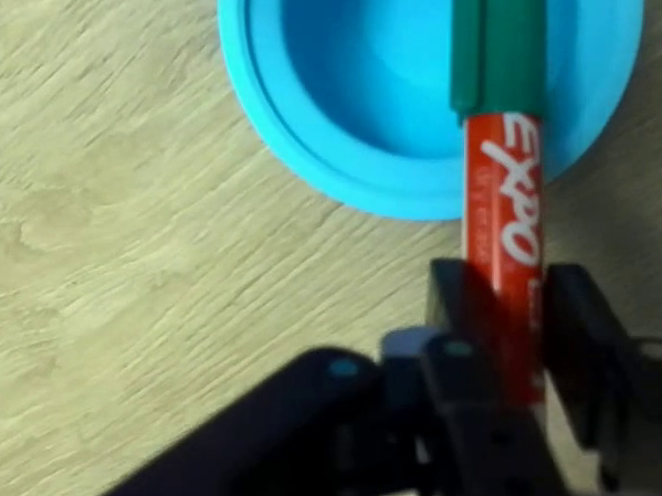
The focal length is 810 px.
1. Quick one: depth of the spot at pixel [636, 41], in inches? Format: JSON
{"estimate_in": 7.4}
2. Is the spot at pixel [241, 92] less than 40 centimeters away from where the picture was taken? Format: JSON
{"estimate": true}
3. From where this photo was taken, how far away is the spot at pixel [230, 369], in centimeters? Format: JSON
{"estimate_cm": 32.7}
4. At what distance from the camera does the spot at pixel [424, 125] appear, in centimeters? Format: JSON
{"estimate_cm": 25.1}
